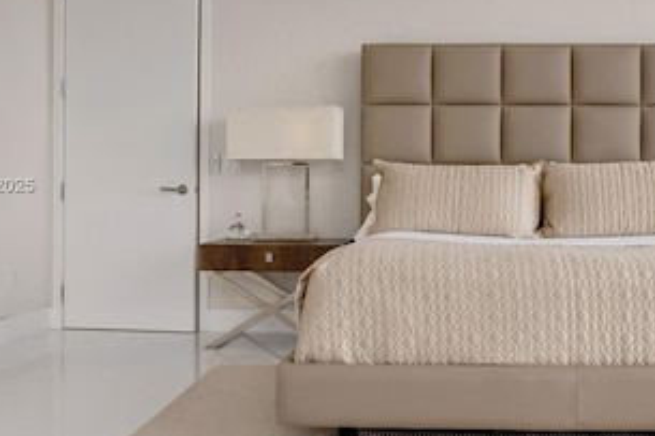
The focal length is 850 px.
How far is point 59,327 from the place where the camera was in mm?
5535

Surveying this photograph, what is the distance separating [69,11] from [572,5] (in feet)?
10.1

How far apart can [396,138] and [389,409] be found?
2424mm

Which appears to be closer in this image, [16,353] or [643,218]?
[643,218]

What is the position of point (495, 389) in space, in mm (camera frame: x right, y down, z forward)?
(538, 550, 2690)

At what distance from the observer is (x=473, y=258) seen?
285 cm

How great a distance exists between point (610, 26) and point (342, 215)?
196cm

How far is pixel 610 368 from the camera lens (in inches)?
104

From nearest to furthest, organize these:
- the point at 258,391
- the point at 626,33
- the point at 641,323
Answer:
the point at 641,323, the point at 258,391, the point at 626,33

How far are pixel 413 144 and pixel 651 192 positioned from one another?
143 cm

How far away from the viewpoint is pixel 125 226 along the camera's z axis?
541cm

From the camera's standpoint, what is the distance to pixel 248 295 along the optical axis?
5.11 meters

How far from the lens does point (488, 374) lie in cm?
269

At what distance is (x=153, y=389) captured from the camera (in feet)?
12.9

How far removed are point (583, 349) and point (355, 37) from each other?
2.96 metres

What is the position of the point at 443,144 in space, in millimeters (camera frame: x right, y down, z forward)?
(678, -426, 4886)

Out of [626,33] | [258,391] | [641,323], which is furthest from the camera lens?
[626,33]

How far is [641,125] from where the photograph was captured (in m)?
4.70

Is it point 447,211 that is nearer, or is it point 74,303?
point 447,211

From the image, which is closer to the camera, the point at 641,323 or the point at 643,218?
the point at 641,323

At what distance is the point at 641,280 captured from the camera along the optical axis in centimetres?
265

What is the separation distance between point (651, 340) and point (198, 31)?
3.56 metres

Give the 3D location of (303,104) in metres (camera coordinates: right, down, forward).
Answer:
(-0.13, -0.69, 5.20)
